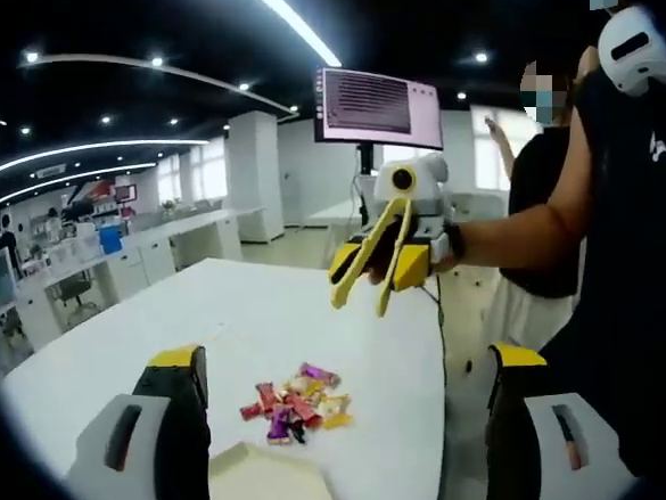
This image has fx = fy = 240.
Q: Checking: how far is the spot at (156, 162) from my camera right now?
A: 4.90 m
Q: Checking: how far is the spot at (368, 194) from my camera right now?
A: 1.03 m
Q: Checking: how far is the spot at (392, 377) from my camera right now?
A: 0.44 m
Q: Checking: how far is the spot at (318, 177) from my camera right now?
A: 4.90 m
